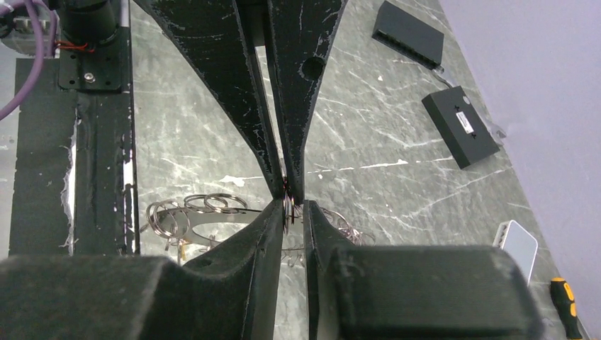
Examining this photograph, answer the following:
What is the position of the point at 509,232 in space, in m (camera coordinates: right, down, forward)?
(0.367, 0.115, 0.548)

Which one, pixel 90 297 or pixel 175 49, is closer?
pixel 90 297

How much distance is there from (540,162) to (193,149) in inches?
25.51

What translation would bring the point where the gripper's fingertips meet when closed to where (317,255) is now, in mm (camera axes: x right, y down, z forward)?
(9, 4, -69)

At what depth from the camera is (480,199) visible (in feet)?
1.906

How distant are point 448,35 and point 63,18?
2.477 ft

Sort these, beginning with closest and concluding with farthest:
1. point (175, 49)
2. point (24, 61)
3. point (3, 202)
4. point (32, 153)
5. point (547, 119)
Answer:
point (3, 202) < point (32, 153) < point (24, 61) < point (175, 49) < point (547, 119)

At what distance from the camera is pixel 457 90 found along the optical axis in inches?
25.03

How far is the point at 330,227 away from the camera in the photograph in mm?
105

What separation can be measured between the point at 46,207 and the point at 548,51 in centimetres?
83.4

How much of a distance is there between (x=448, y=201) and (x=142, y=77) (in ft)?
1.775

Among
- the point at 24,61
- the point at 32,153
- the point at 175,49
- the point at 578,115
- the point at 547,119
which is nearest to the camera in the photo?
the point at 32,153

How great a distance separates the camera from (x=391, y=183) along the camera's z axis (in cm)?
52.3

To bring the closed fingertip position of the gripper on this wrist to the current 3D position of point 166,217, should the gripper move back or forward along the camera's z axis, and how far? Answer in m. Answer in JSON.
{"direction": "forward", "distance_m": 0.236}

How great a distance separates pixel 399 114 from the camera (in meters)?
0.588

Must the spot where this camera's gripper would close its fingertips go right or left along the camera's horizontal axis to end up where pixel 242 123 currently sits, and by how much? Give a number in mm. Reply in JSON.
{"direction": "left", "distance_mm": 18}

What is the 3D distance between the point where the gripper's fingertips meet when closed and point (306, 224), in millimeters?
34

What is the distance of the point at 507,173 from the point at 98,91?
742 mm

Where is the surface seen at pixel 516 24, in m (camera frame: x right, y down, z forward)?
(0.433, -0.297, 0.626)

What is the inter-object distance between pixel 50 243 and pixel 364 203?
0.406 meters

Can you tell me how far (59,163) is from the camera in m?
0.363

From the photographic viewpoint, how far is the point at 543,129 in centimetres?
59.6

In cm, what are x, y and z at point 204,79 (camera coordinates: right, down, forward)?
(-3.1, -2.8, 9.5)

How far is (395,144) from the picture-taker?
558mm

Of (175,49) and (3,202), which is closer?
(3,202)

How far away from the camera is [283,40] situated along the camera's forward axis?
0.290 ft

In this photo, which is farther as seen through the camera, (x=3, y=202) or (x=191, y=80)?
(x=191, y=80)
